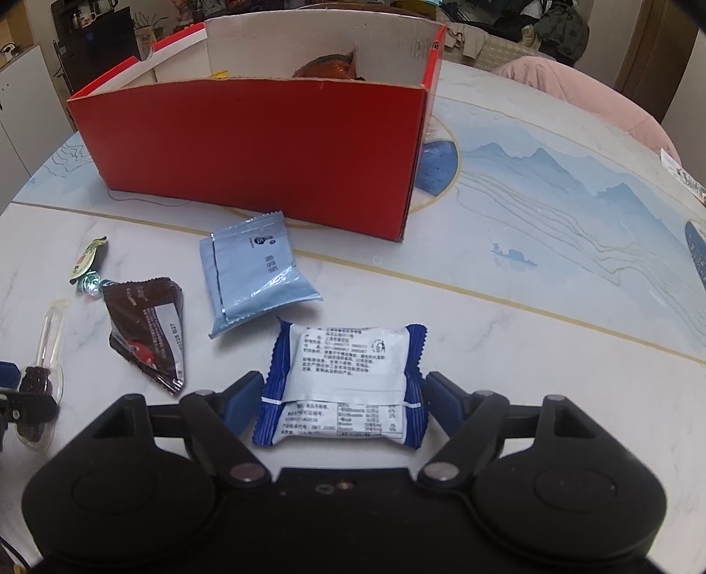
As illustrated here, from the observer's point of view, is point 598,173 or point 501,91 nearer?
point 598,173

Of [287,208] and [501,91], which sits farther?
[501,91]

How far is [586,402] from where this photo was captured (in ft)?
0.516

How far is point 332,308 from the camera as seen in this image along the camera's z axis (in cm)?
18.8

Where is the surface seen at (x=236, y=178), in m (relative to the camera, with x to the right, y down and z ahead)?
(-0.073, -0.081, 0.199)

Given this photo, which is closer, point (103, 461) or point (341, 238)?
point (103, 461)

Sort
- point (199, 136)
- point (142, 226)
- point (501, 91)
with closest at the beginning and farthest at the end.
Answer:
point (199, 136) → point (142, 226) → point (501, 91)

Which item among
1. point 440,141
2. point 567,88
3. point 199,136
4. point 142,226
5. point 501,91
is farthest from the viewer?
point 567,88

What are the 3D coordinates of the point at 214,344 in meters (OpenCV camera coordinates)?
(-0.075, 0.024, 0.175)

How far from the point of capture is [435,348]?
6.96 inches

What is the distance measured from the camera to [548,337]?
0.591ft

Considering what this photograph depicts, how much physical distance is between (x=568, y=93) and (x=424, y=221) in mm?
645

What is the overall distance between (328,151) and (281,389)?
0.398 ft

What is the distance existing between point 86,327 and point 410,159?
0.762 ft

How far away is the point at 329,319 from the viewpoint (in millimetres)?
184

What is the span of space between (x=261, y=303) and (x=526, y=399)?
0.155m

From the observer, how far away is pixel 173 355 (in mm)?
153

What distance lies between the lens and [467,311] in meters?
0.189

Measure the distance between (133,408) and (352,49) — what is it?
36.1cm

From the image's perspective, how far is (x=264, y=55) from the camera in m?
0.295

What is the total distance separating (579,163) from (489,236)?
0.221m

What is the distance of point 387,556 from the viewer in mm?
37

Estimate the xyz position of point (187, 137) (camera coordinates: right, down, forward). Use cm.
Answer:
(-10.2, -10.4, 17.3)
